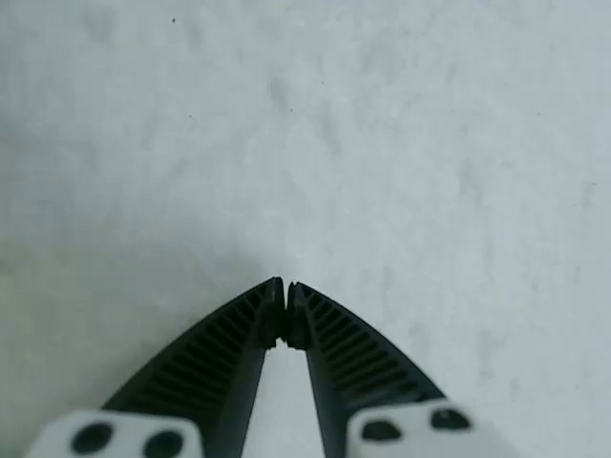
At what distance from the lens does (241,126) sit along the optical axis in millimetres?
142

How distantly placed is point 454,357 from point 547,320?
0.048 m

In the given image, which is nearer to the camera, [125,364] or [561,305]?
[125,364]

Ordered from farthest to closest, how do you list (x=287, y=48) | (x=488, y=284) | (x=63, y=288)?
(x=488, y=284), (x=287, y=48), (x=63, y=288)

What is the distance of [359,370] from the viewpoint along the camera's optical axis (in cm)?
9.3

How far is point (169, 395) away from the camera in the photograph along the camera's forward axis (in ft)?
0.283

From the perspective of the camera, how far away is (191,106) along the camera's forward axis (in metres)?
0.138

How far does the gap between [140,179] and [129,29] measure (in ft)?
0.154

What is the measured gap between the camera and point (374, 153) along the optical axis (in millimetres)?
154

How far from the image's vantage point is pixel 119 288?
130mm

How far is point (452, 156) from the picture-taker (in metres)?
0.165

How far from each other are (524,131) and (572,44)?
47 millimetres

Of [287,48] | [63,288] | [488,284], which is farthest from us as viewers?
[488,284]

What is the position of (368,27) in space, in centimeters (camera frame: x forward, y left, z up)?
(15.5, -1.9, 7.2)

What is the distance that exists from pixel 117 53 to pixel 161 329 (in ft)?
0.282

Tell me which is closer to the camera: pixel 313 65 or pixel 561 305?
pixel 313 65

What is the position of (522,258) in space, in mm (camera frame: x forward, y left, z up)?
(178, -85, -12)

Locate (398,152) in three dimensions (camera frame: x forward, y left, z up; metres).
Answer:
(0.157, -0.030, 0.028)

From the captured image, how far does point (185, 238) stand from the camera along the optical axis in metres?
0.136

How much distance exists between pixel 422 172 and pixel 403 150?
0.011 meters

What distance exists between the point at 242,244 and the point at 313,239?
0.080 ft

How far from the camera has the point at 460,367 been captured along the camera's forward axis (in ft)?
0.549

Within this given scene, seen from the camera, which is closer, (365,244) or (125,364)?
(125,364)
